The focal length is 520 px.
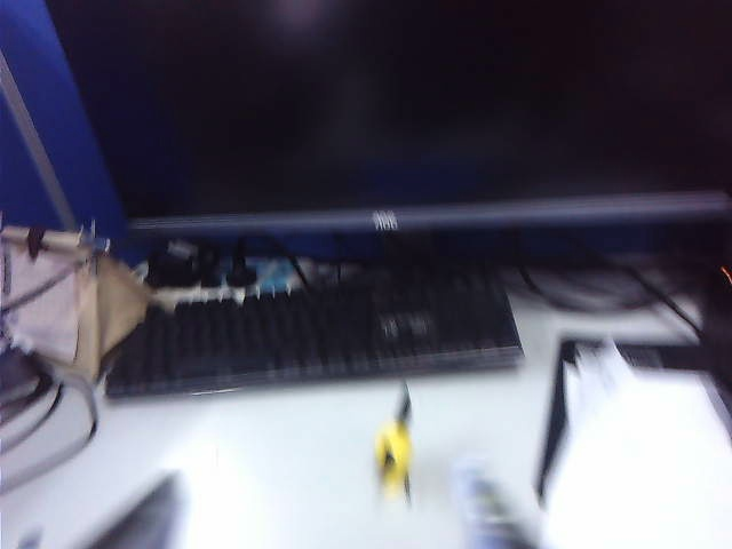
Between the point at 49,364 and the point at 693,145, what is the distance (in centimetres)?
68.1

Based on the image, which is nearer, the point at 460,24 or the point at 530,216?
the point at 460,24

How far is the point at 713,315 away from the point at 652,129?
0.225 meters

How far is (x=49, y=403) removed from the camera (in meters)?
0.558

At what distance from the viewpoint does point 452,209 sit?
1.642 ft

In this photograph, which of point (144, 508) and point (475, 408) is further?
point (475, 408)

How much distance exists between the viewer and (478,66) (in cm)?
41.9

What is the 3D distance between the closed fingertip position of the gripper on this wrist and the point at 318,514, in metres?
0.342

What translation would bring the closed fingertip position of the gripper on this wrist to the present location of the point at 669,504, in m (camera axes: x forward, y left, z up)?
(0.275, -0.220, -0.128)

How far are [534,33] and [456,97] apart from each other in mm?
74

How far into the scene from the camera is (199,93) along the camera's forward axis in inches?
18.34

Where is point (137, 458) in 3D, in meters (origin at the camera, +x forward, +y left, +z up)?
(0.475, 0.213, -0.168)

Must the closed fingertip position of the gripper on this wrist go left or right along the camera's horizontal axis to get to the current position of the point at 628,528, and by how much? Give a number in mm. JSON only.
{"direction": "right", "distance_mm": 186}

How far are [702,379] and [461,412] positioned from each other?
0.217 metres

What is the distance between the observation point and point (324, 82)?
1.456 feet

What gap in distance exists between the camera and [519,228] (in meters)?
0.634

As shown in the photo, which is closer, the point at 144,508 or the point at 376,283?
the point at 144,508

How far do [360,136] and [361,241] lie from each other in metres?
0.213

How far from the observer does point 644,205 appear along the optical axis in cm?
46.6

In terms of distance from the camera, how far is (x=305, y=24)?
1.370 ft

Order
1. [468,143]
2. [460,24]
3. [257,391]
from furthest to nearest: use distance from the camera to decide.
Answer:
[257,391], [468,143], [460,24]

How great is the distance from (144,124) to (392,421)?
1.189 ft

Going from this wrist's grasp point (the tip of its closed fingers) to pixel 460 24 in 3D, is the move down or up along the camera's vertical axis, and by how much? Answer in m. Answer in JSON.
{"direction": "up", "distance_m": 0.228}

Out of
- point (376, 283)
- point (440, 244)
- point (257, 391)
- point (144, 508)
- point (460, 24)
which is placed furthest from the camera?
point (440, 244)

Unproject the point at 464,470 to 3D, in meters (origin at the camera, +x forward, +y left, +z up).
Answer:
(0.419, -0.074, -0.159)

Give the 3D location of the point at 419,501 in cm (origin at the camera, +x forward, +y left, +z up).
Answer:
(40.1, -3.6, -17.5)

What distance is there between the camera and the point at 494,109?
438mm
